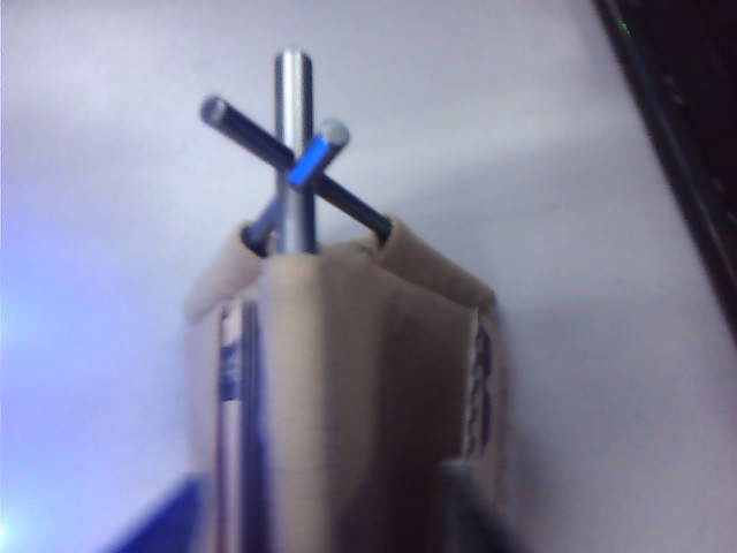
Please tell me the depth of the surface at column 52, row 451 as seen from the camera. Give it in inches.
Answer:
9
how far away is the surface at column 62, row 487 from the camera in this shot
Give it in inches.
Answer:
9
I'd like the distance from the camera to the surface at column 599, row 395. Give it in inches.
Answer:
9
what depth is the surface at column 549, row 393 at
Give it in inches.
Answer:
9
Find the depth of the surface at column 417, row 181. Give it in inches.
Answer:
10
